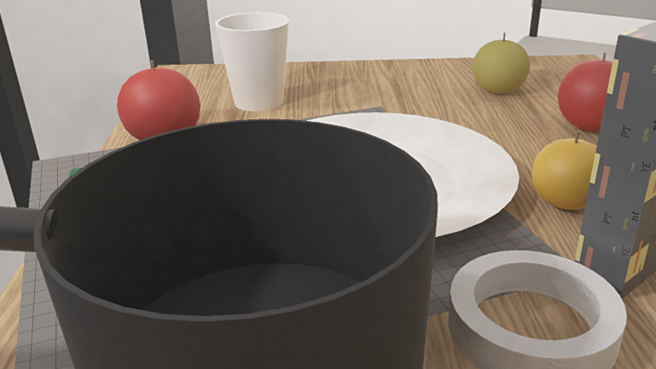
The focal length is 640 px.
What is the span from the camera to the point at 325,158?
1.376 ft

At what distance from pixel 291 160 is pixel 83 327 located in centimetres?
19.0

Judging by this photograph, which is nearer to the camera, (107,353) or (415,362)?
(107,353)

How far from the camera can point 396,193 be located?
38.6cm

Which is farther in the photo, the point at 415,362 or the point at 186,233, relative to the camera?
the point at 186,233

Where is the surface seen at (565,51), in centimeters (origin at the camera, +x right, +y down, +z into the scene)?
(73.8, -41.4, 197.4)

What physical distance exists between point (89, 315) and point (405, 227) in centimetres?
18.9

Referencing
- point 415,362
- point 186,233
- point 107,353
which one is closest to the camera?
point 107,353

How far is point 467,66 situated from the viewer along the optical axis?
86.8 centimetres

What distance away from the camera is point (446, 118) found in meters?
0.712

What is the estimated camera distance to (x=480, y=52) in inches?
29.74

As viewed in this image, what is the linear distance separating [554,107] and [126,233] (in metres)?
0.521

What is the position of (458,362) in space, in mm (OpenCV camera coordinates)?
(78, 107, 380)

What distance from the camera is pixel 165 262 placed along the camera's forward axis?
17.05 inches

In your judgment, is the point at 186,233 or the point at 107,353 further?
the point at 186,233

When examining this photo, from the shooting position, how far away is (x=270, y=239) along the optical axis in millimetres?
459

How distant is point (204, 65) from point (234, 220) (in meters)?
0.502

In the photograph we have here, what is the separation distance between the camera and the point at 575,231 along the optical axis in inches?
19.75

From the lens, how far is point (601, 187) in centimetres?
40.8

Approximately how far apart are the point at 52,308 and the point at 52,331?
2.4cm

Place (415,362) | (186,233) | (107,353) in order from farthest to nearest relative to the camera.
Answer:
(186,233), (415,362), (107,353)

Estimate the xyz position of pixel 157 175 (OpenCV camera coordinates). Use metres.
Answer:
(-0.107, -0.006, 0.408)

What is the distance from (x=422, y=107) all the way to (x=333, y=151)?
1.148 feet
